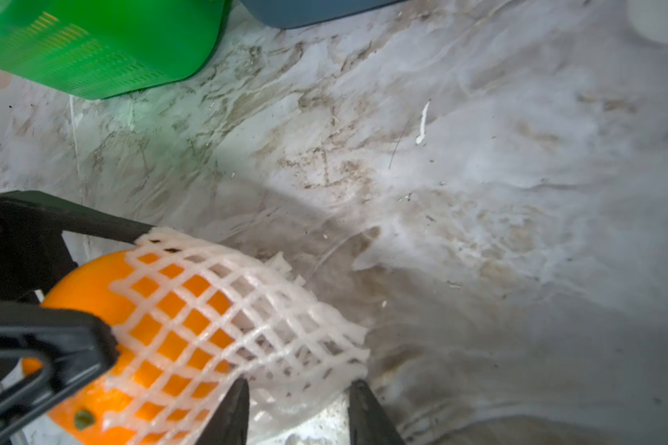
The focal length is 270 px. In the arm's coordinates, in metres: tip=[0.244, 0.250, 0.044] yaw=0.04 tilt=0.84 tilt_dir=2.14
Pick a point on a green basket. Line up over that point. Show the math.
Green basket: at (97, 49)
Spot straight below the gripper: (333, 374)
Error right in the image ≈ -0.130 m
Error up in the image ≈ 0.174 m
Image right, in the arm's axes = (cos(yaw), sin(yaw)) = (cos(0.04), sin(0.04)) = (0.999, 0.040)
Image up, in the arm's axes = (-sin(yaw), cos(yaw)) = (-0.040, 0.999)
Move = error right * image right + error up * image up = -0.130 * (0.999, 0.040) + 0.174 * (-0.040, 0.999) = (-0.137, 0.169) m
Target = tip + move = (0.244, 0.250) + (-0.137, 0.169) = (0.107, 0.419) m
Distance to move = sqrt((-0.137)^2 + 0.169^2) = 0.218 m
Already lined up (within 0.02 m)? 0.218 >= 0.02, so no
